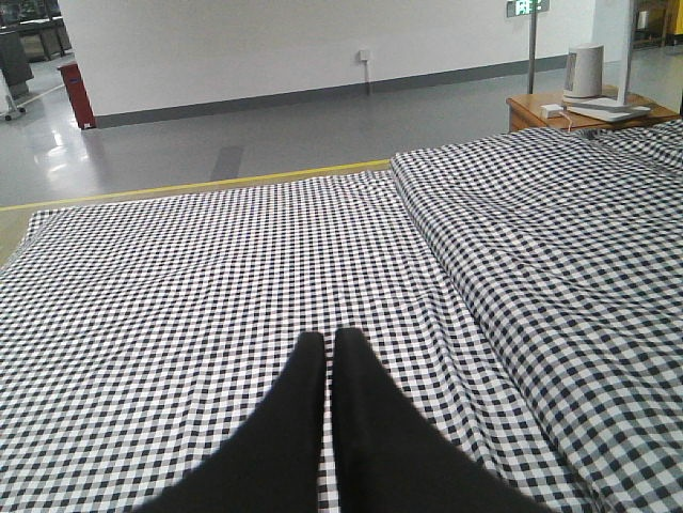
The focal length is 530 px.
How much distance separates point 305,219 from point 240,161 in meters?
2.109

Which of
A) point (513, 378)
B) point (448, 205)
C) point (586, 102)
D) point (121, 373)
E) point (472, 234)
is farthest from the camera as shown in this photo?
point (586, 102)

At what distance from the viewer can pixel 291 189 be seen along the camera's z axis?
1458 millimetres

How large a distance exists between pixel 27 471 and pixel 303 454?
75.0 cm

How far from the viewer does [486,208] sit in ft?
3.463

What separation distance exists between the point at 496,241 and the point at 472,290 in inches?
4.79

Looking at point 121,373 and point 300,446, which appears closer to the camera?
point 300,446

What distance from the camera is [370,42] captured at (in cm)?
427.1

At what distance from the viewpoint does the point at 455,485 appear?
6.3 centimetres

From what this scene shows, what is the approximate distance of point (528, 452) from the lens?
61.2 cm

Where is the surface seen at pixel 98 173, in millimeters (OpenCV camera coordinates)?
(-1464, -397, 3411)

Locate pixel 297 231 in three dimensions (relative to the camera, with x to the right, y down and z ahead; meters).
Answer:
(-0.070, -0.010, 1.208)

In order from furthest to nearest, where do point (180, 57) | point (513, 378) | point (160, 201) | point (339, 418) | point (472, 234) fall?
point (180, 57), point (160, 201), point (472, 234), point (513, 378), point (339, 418)

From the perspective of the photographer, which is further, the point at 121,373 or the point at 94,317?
the point at 94,317

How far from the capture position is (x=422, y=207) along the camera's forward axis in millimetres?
1142

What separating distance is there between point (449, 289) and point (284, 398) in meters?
0.858

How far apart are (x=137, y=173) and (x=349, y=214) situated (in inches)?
96.21

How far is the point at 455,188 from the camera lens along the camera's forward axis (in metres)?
1.179

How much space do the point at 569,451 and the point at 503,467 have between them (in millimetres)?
76

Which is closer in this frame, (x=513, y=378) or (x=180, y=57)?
(x=513, y=378)

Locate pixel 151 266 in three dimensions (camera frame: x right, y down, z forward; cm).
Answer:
(-37.5, 6.6, 113.0)

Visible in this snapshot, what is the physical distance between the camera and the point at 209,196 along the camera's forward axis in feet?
4.913

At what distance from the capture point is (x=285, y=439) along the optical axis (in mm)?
76
